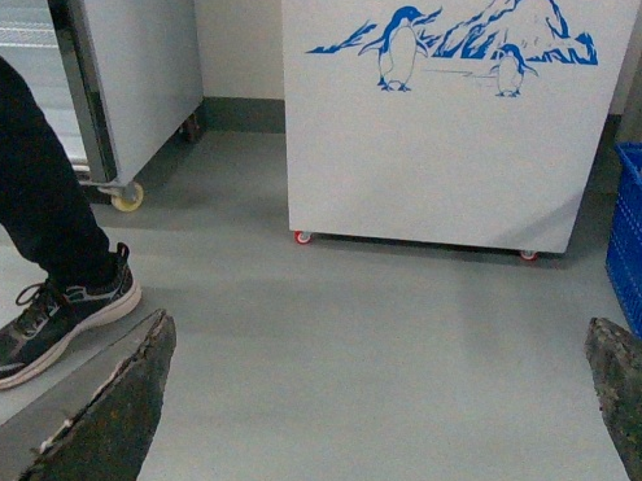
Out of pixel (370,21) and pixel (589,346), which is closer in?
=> Pixel (589,346) is nearer.
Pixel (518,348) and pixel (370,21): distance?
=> 57.6 cm
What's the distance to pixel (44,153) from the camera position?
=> Its depth is about 76.7 cm.
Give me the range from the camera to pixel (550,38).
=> It's about 76.9 cm away.
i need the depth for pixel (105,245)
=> Its depth is about 88.9 cm.
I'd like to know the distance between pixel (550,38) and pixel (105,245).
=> Around 79.4 cm, point to point.
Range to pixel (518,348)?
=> 83.9 cm.
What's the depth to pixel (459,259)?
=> The depth is 101.7 cm.
